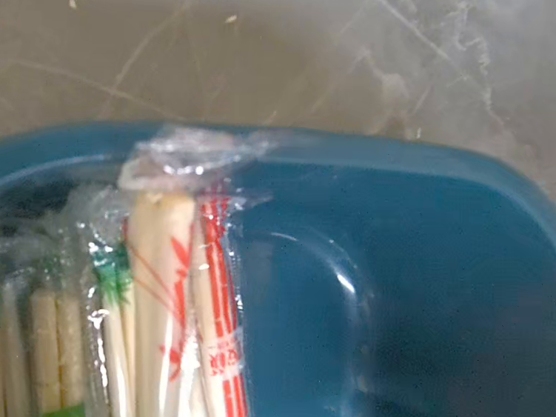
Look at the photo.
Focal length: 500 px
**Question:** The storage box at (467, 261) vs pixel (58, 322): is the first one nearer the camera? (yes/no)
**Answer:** No

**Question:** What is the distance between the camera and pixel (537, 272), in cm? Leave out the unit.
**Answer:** 13.1

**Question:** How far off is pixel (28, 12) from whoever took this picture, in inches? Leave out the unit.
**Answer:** 4.8

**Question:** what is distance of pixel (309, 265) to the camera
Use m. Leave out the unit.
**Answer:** 0.164

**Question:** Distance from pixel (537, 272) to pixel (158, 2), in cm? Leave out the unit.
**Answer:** 11.3

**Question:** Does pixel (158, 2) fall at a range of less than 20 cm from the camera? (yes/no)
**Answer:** Yes

